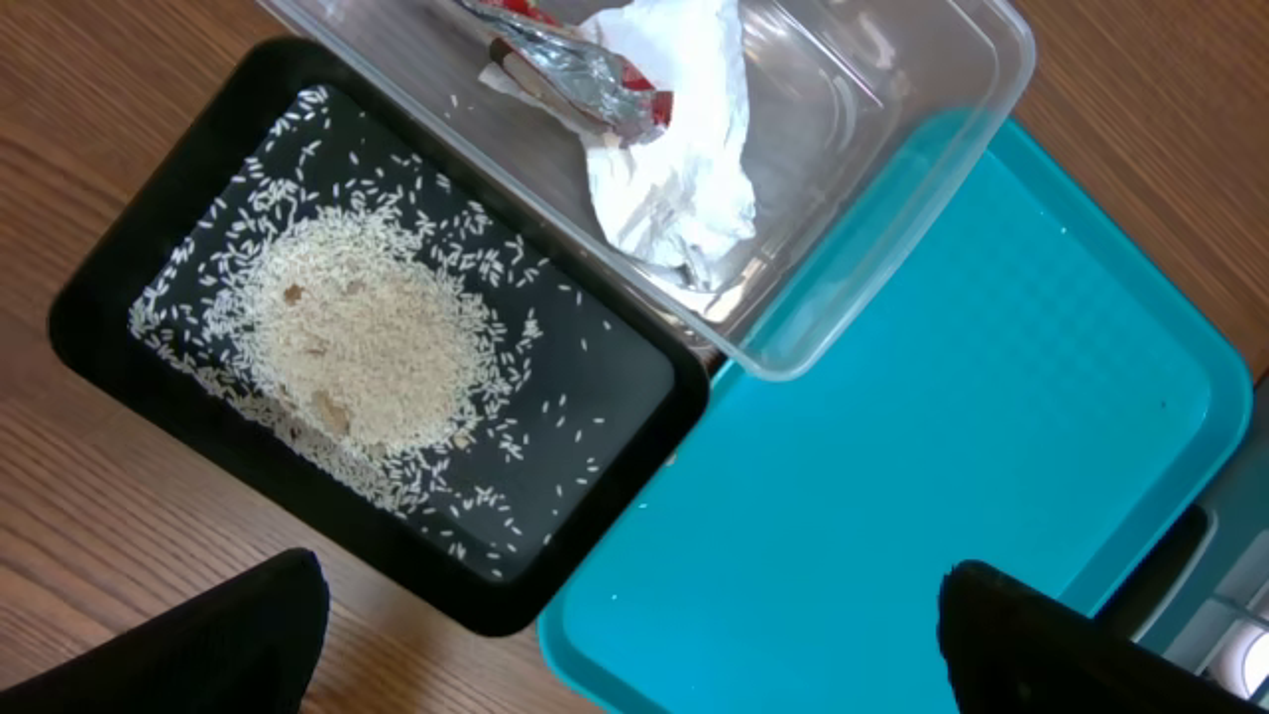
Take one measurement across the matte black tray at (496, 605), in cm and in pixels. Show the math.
Physical size ≈ 29.5 cm
Edge pixels: (156, 174), (603, 529)
Size in pixels = sqrt((603 - 156)^2 + (529 - 174)^2) = 571 px
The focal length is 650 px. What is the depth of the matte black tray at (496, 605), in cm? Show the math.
Depth = focal length * physical size / size in pixels = 650 * 29.5 / 571 = 33.6 cm
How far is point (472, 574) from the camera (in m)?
0.371
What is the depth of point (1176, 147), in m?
0.395
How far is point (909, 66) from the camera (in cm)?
33.4
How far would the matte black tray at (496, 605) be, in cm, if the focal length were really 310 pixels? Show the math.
Depth = focal length * physical size / size in pixels = 310 * 29.5 / 571 = 16.0 cm
